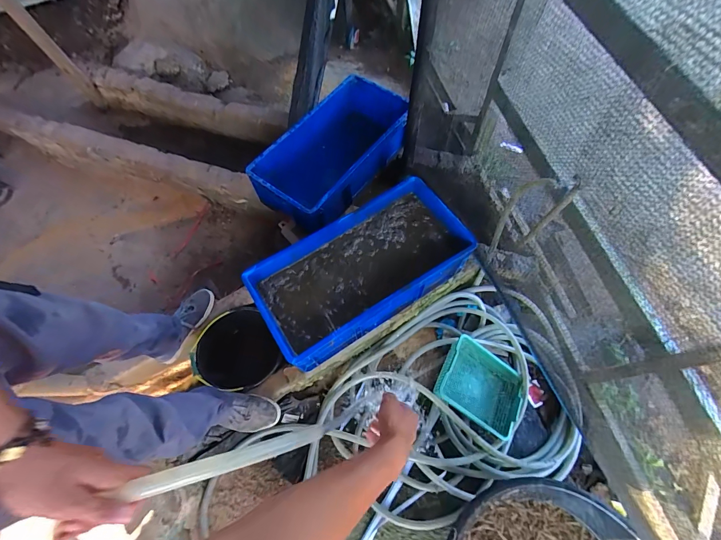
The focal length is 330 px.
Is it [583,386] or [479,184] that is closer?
[583,386]

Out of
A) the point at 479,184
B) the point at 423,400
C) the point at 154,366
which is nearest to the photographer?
the point at 423,400

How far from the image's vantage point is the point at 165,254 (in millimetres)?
1509

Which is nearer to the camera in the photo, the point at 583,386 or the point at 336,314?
the point at 336,314

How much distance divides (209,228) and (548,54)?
145.7 centimetres

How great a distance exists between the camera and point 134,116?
5.730 ft

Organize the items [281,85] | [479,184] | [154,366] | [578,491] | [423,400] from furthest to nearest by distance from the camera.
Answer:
[281,85]
[479,184]
[154,366]
[423,400]
[578,491]

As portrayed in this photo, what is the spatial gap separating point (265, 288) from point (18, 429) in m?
0.780

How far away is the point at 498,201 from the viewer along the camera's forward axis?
1.433 m

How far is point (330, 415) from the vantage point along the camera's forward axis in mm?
1159

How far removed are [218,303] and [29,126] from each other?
1.369m

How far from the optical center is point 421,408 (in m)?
1.101

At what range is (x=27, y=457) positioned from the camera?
0.296 meters

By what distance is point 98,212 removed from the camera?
159.7 cm

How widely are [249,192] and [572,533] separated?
1.540 metres

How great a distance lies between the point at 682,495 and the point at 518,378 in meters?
0.611

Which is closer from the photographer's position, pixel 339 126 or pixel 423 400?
pixel 423 400

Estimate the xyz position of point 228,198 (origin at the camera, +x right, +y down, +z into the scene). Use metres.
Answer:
(-0.597, -0.323, 1.513)

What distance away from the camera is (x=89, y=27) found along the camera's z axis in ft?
6.355

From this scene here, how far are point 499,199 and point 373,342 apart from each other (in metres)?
0.819

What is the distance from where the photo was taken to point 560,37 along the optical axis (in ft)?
2.979

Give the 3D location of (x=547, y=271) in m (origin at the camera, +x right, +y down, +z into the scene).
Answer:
(0.695, 0.005, 1.244)

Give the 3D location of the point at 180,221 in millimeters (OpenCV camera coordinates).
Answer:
(-847, -230, 1572)
